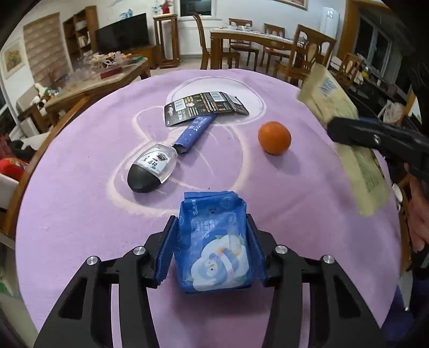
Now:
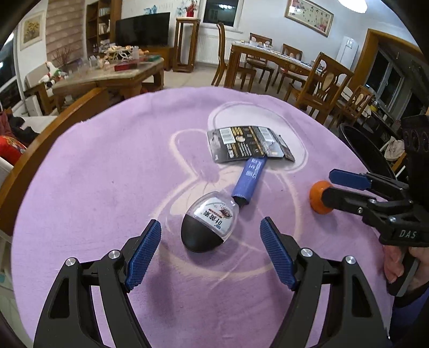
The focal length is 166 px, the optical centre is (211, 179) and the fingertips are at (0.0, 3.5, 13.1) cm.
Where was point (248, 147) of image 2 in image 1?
[196, 109]
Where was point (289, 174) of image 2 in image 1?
[240, 125]
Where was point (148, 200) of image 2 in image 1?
[111, 163]
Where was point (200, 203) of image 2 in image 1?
[144, 154]
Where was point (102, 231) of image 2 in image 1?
[78, 192]
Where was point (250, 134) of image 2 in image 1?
[200, 99]
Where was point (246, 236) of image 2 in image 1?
[186, 178]
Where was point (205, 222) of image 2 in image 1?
[144, 166]
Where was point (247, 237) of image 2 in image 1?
[187, 178]
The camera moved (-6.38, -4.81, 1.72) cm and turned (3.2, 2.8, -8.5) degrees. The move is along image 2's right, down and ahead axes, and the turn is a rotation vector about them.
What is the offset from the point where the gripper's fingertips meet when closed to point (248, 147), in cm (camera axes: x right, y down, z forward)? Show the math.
Match in image 1: (196, 109)
Lens distortion: small
Corrected for the turn = (196, 109) rotated by (-3.2, -2.8, 8.5) degrees = (198, 117)
Shift in x = 198 − 248 = -50 px
Pixels from centre = 198 − 211 = -13 px
Depth = (focal length × move right − pixels from centre × move ahead) / shift = (166 × (-6.38) − (-13) × 1.72) / (-50) = (-1059.08 − (-22.36)) / (-50) = -1036.72 / (-50) = 20.7 cm
Right of the camera ≈ 4.8 cm
Down from the camera ≈ -4.1 cm
Offset = (right, down, depth) − fingertips = (4.8, -4.1, 20.7) − (0.0, 3.5, 13.1) = (4.8, -7.6, 7.6) cm
If I closed now, would that point be between the fingertips? no
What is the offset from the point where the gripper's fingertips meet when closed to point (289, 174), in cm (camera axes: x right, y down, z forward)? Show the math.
Match in image 1: (240, 125)
Lens distortion: too large to triangulate
Depth ≈ 19.7 cm
Right of the camera ≈ 10.1 cm
Down from the camera ≈ -0.6 cm
Offset = (right, down, depth) − fingertips = (10.1, -0.6, 19.7) − (0.0, 3.5, 13.1) = (10.1, -4.1, 6.6) cm
If I closed now, would that point be between the fingertips? no
